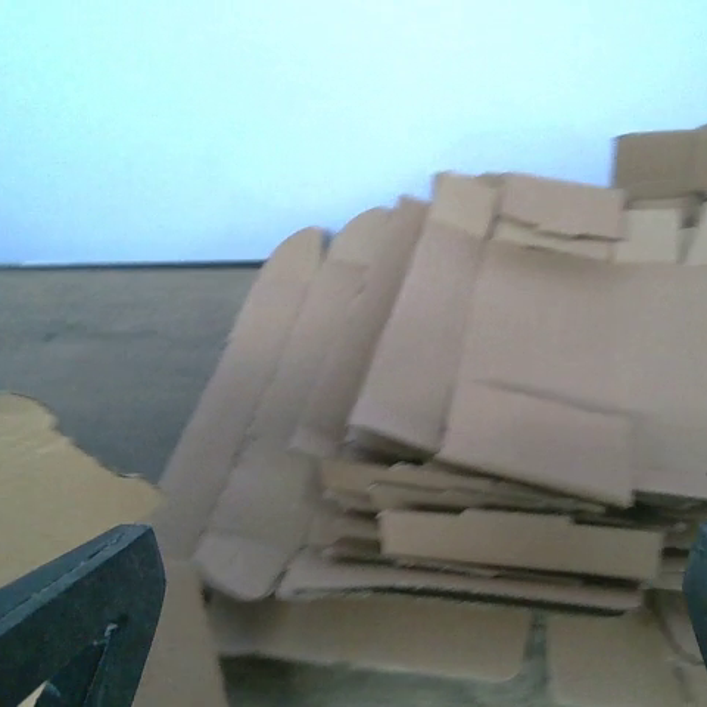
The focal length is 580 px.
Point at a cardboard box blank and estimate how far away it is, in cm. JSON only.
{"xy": [500, 538], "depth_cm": 26.3}
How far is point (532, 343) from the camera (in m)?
0.35
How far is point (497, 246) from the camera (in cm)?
41.9
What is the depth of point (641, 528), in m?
0.26
